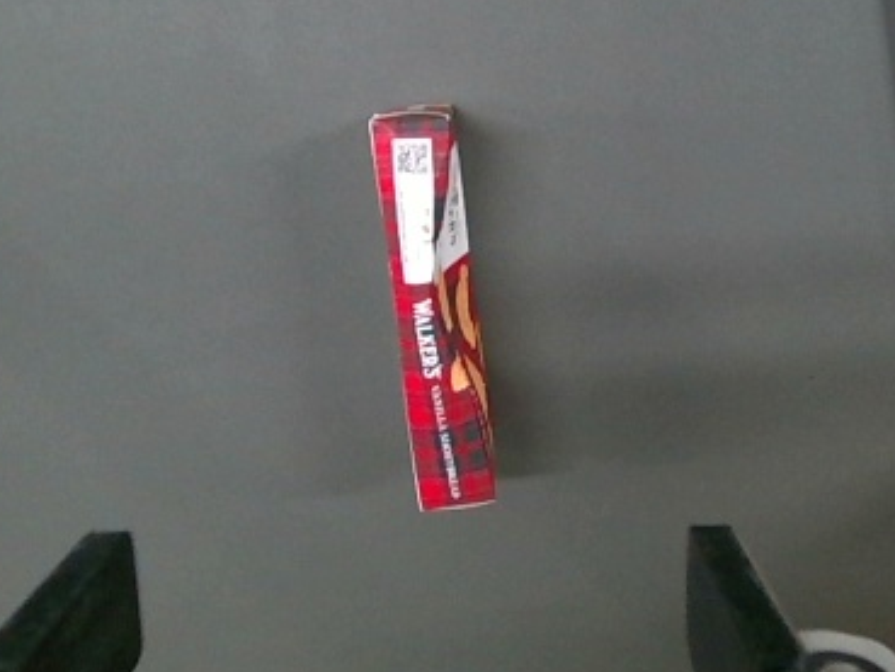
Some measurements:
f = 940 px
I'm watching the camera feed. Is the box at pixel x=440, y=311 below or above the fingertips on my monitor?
above
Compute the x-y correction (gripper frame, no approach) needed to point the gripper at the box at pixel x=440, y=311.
0.4 cm to the left, then 4.1 cm down
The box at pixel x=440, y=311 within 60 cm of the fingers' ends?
yes
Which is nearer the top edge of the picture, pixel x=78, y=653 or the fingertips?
the fingertips
